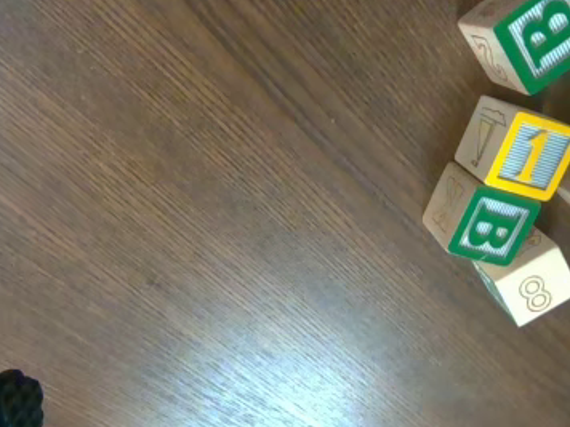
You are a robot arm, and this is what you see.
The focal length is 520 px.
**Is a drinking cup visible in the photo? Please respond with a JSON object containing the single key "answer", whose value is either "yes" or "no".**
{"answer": "no"}

**Which way and how far, horizontally and vertically, to line the fingers up with the yellow cube at pixel (533,152)?**
Shift 3.5 in to the right and 0.3 in up.

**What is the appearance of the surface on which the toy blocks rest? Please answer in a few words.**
Brown with a wood grain

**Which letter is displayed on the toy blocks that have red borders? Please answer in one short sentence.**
The blocks displaying the letter B have green borders, not red ones.

